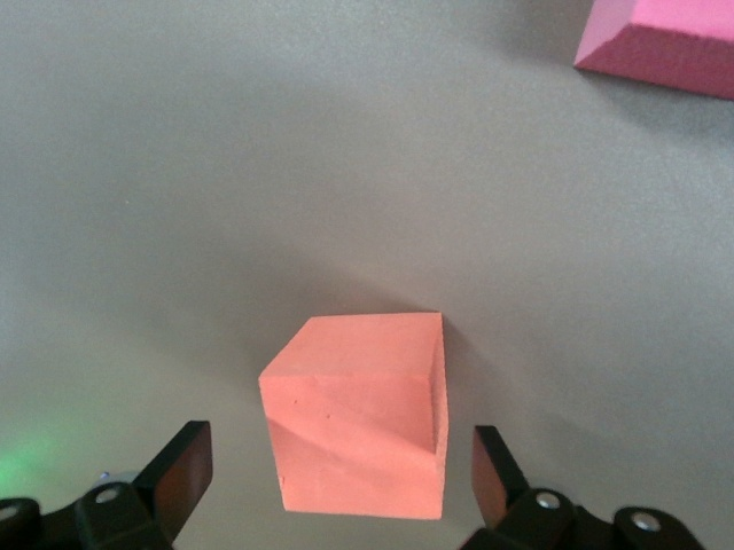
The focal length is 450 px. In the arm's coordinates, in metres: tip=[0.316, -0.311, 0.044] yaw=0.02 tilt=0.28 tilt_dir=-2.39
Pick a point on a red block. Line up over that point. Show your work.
Red block: pixel (352, 392)
Spot straight below the gripper: (342, 447)
Error right in the picture: about 0.007 m
Error up in the picture: about 0.028 m
Picture right, in the arm's axes = (cos(yaw), sin(yaw)) = (cos(0.02), sin(0.02)) = (1.000, 0.020)
Picture up, in the arm's axes = (-sin(yaw), cos(yaw)) = (-0.020, 1.000)
Move = error right * picture right + error up * picture up = 0.007 * (1.000, 0.020) + 0.028 * (-0.020, 1.000) = (0.006, 0.028) m
New position = tip + move = (0.316, -0.311) + (0.006, 0.028) = (0.322, -0.283) m
Length of the move = sqrt(0.006^2 + 0.028^2) = 0.029 m
Lined up to begin with (within 0.02 m)? 0.029 >= 0.02, so no
